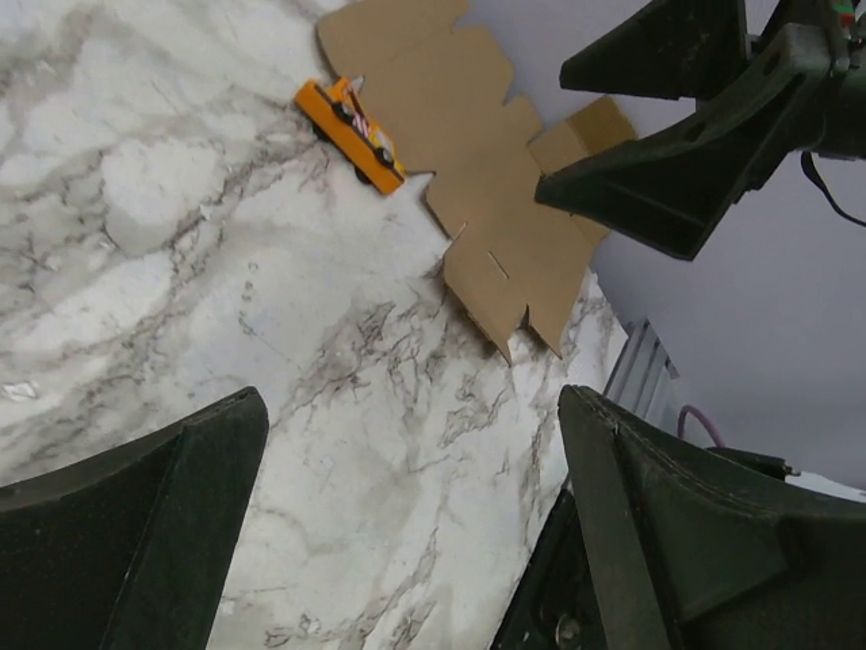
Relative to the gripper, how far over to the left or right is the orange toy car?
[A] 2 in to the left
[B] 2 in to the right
[A] 2 in to the left
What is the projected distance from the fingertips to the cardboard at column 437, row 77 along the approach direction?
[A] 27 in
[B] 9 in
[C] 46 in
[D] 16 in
[D] 16 in
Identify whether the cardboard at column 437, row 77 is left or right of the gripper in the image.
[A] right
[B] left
[A] right
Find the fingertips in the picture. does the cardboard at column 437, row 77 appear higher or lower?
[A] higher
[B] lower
[A] higher
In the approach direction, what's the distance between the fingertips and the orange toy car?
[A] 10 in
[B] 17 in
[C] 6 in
[A] 10 in
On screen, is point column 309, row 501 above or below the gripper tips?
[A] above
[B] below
[B] below
